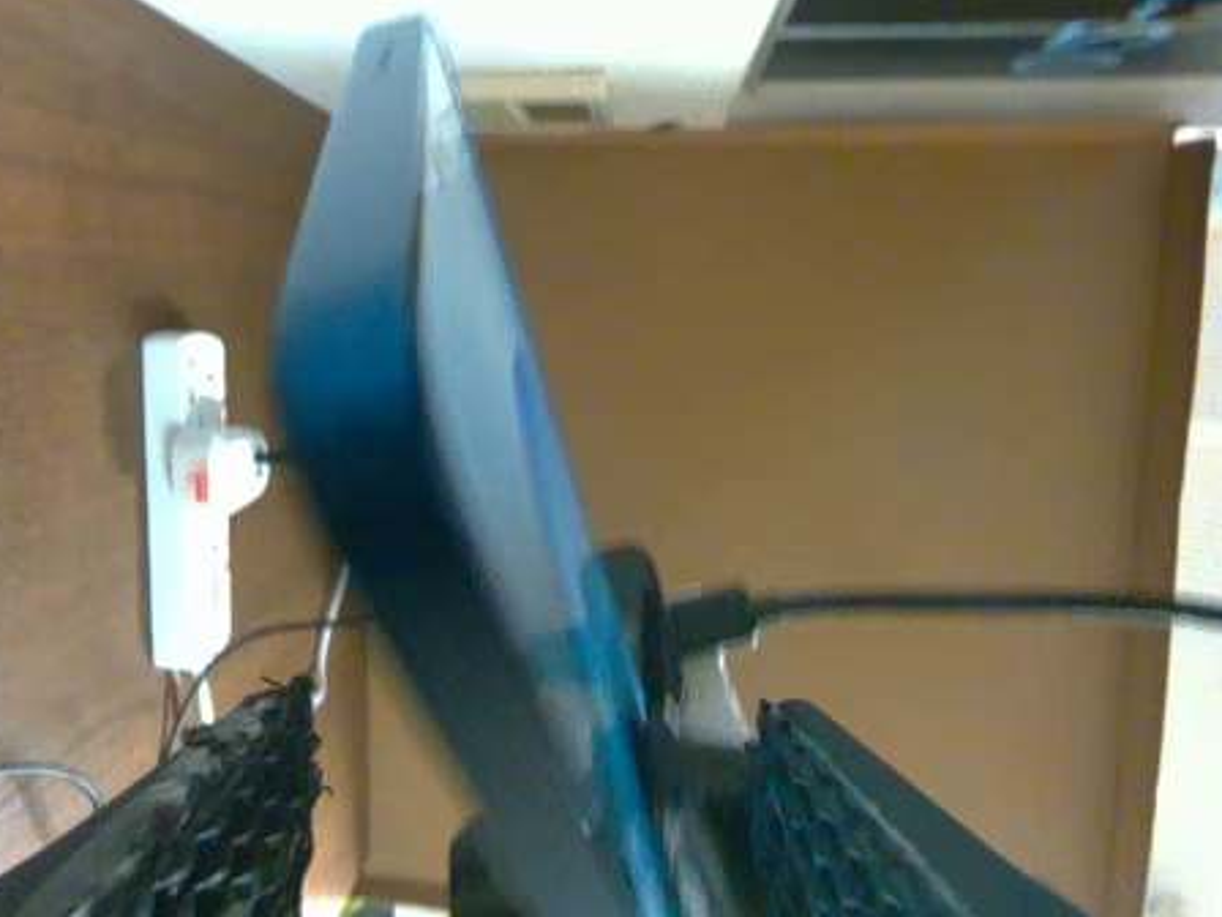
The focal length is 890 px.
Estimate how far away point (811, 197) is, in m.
0.858
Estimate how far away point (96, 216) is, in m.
0.478
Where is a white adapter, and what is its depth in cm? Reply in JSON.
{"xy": [205, 468], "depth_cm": 51.3}
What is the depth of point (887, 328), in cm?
85.7
